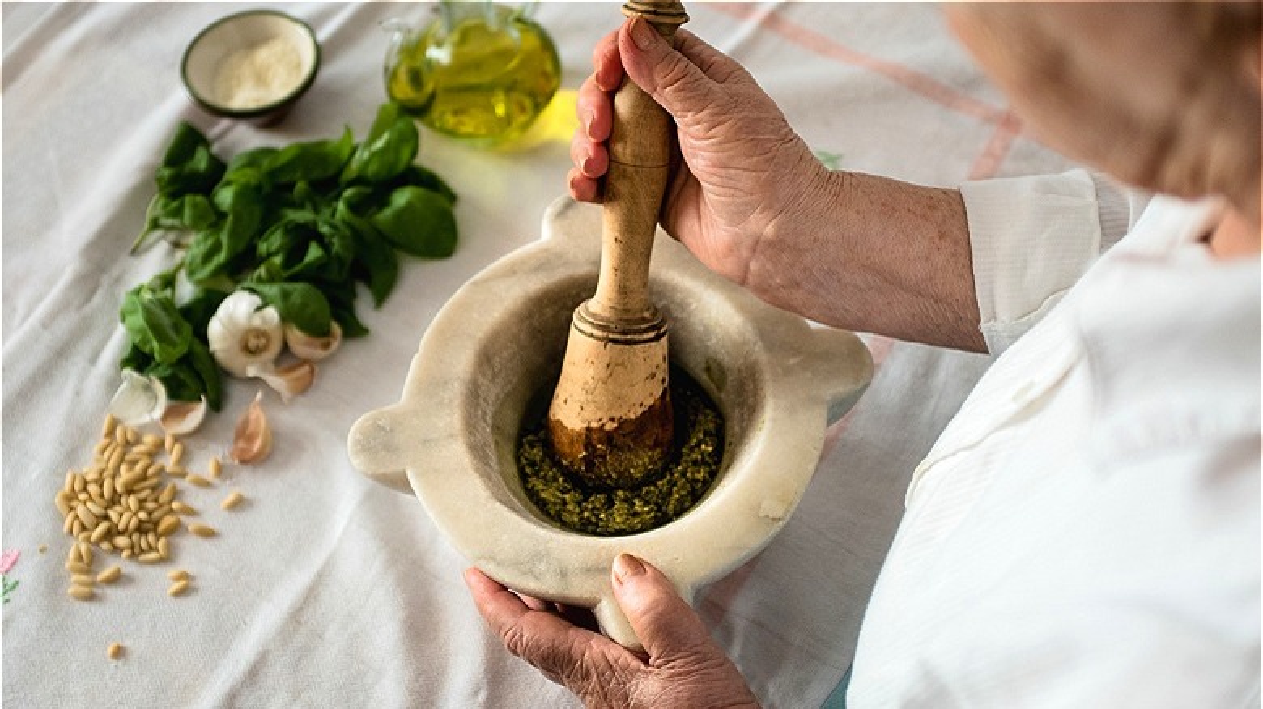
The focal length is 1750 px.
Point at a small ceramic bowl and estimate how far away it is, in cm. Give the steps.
Location: (250, 63)
Endpoints: (183, 80), (319, 47)
Size in the image = sqrt((319 - 183)^2 + (80 - 47)^2) = 140 px
True size ≈ 8.1 cm
Distance from the camera = focal length * true size / size in the image = 1750 * 8.1 / 140 = 101.2 cm
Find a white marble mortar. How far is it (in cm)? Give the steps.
Location: (518, 377)
Endpoints: (348, 441), (854, 402)
Size in the image = sqrt((854 - 348)^2 + (441 - 402)^2) = 508 px
True size ≈ 23.0 cm
Distance from the camera = focal length * true size / size in the image = 1750 * 23.0 / 508 = 79.2 cm
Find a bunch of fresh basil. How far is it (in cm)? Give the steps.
Location: (279, 240)
Endpoints: (120, 318), (425, 169)
Size in the image = sqrt((425 - 120)^2 + (318 - 169)^2) = 339 px
True size ≈ 18.1 cm
Distance from the camera = focal length * true size / size in the image = 1750 * 18.1 / 339 = 93.4 cm
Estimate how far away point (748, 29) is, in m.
1.066
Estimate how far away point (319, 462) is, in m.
0.882
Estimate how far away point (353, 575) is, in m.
0.844
